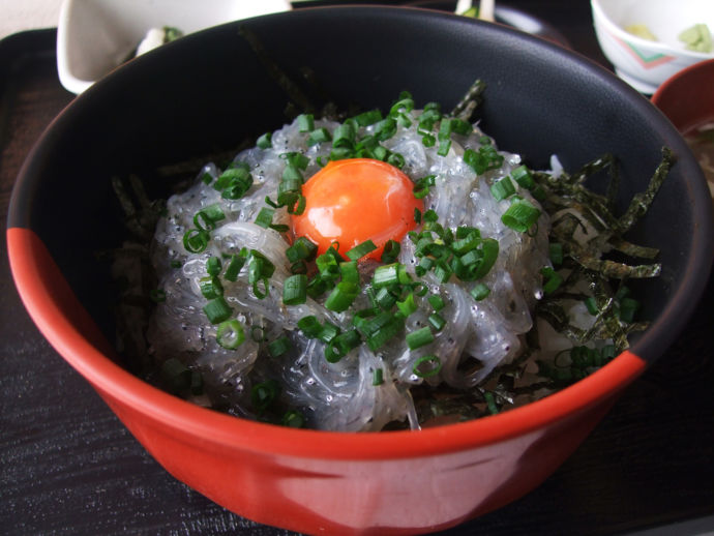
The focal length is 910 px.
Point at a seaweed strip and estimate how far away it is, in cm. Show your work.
Location: (277, 71)
Endpoints: (239, 26), (311, 113)
Apparent size = sqrt((311 - 239)**2 + (113 - 26)**2) = 113 px
True size ~ 3.3 cm
Depth = focal length * true size / apparent size = 910 * 3.3 / 113 = 26.6 cm
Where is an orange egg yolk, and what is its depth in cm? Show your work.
Location: (357, 205)
Endpoints: (292, 217), (420, 200)
Apparent size = sqrt((420 - 292)**2 + (217 - 200)**2) = 129 px
True size ~ 3.3 cm
Depth = focal length * true size / apparent size = 910 * 3.3 / 129 = 23.3 cm
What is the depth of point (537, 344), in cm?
23.2
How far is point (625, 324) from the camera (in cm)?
22.5
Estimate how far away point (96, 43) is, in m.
0.359
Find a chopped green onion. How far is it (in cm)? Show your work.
Location: (260, 272)
Endpoints: (259, 251), (261, 299)
Apparent size = sqrt((261 - 259)**2 + (299 - 251)**2) = 48 px
True size ~ 1.1 cm
Depth = focal length * true size / apparent size = 910 * 1.1 / 48 = 20.9 cm
